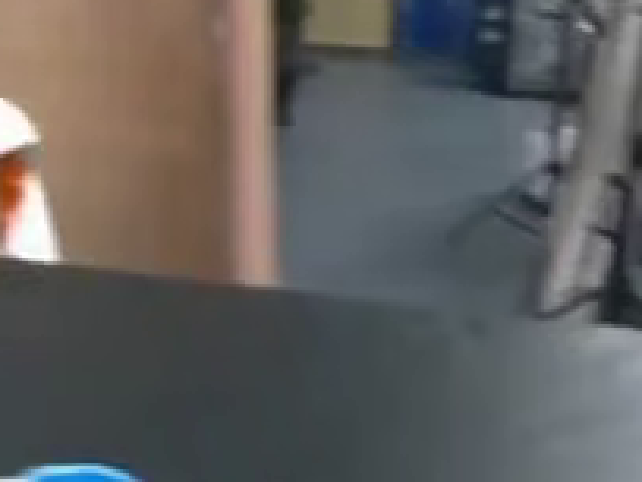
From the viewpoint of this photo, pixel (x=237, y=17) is 1.71 m away.
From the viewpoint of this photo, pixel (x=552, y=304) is 2.62 m away.
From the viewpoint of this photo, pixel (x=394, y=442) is 0.48 m away.
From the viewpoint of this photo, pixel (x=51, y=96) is 1.98 m away.
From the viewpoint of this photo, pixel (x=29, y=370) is 0.55 m away.
